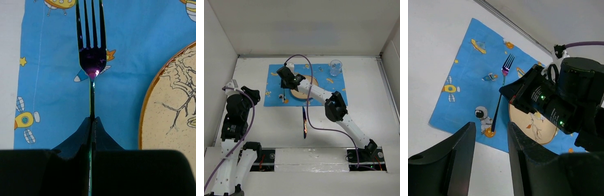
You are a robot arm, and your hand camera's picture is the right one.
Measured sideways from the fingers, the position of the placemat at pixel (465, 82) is 7 cm left.
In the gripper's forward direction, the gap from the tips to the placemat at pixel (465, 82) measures 24 cm.
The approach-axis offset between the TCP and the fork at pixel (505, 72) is 33 cm.
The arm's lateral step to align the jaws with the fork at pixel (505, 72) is 3 cm right.
